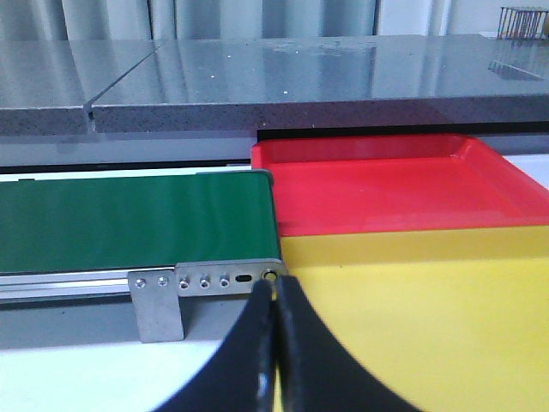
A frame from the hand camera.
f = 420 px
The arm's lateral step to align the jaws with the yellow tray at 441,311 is 135 mm to the right.
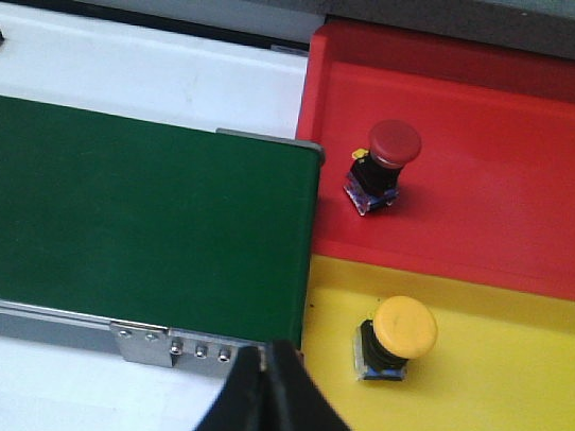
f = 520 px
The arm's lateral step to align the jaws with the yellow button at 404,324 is 81 mm to the right.
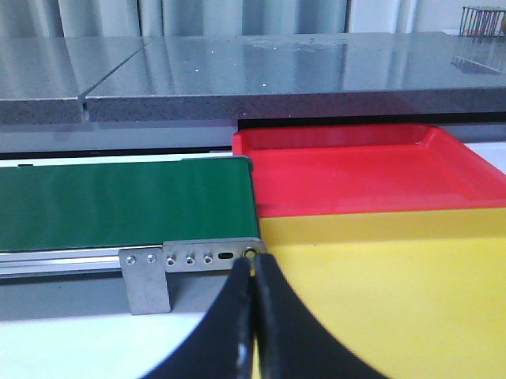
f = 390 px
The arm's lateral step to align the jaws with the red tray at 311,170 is 82 mm to the right.
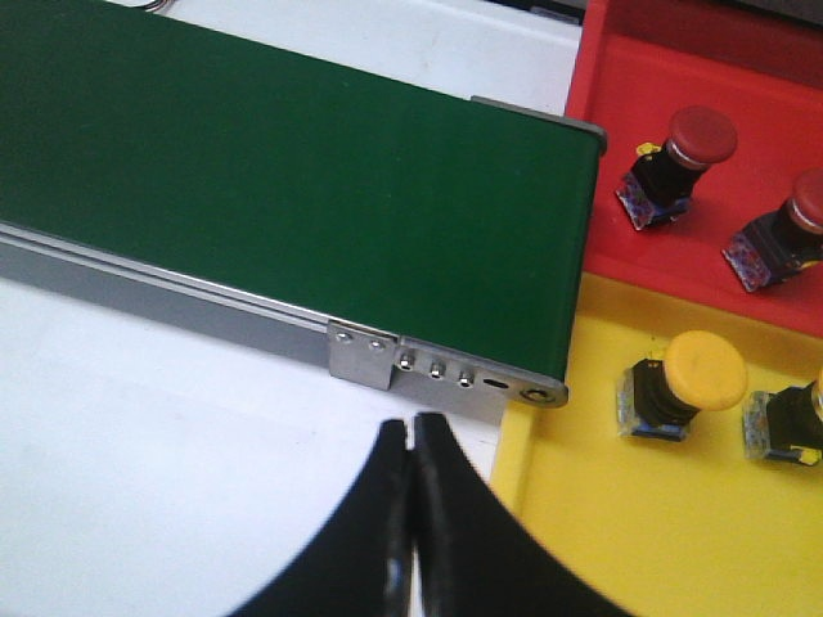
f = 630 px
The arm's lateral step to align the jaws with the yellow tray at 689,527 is 139 mm to the right.
